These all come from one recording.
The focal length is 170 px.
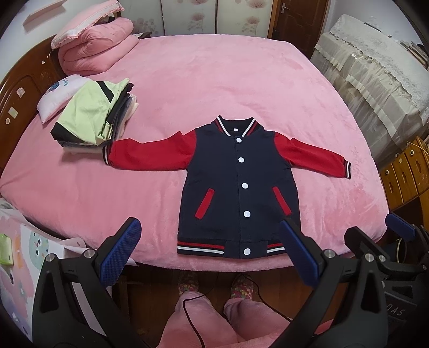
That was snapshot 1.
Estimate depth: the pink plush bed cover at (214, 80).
about 75.7 cm
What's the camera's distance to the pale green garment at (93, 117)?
about 46.0 cm
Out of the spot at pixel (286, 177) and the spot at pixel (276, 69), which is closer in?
the spot at pixel (286, 177)
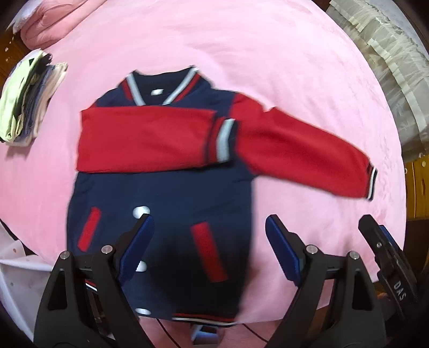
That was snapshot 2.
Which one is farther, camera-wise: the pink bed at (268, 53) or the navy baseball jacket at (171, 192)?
the pink bed
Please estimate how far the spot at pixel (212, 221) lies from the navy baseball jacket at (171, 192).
about 7.2 cm
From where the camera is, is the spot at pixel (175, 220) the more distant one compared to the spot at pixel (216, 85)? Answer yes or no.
no
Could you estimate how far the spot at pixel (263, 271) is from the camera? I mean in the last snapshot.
about 21.5 cm
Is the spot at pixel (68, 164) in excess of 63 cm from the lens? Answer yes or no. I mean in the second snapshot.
no
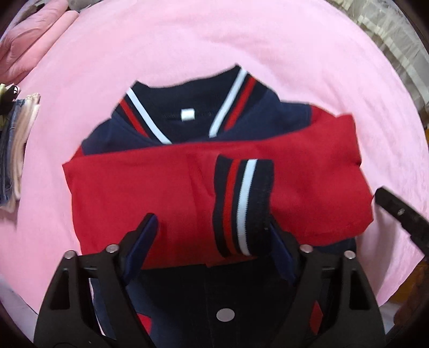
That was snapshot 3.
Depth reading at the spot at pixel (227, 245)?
about 11.2 cm
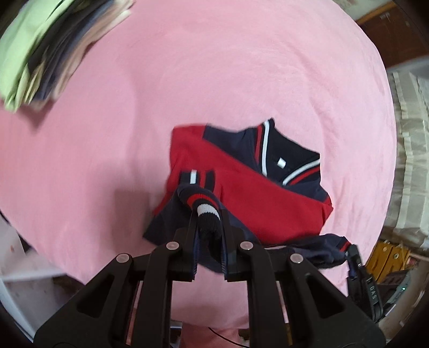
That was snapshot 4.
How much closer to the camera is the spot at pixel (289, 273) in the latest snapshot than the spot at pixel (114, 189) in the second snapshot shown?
17.3 cm
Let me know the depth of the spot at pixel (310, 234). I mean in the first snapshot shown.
about 37.4 cm
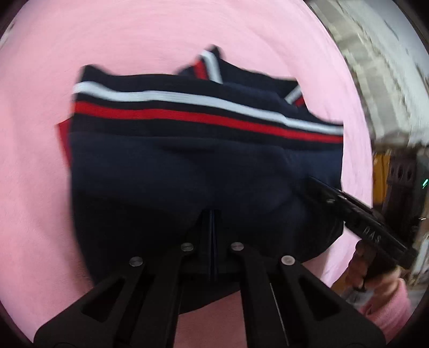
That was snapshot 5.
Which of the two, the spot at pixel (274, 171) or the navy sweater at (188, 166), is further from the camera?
the spot at pixel (274, 171)
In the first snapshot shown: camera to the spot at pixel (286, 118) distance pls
about 60.9 cm
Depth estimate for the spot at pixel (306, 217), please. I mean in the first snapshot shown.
about 40.0 cm
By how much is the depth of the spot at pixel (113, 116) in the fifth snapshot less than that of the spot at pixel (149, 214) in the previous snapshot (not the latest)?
9.5 cm
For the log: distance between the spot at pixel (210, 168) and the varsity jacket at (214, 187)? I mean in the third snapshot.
about 1.6 cm
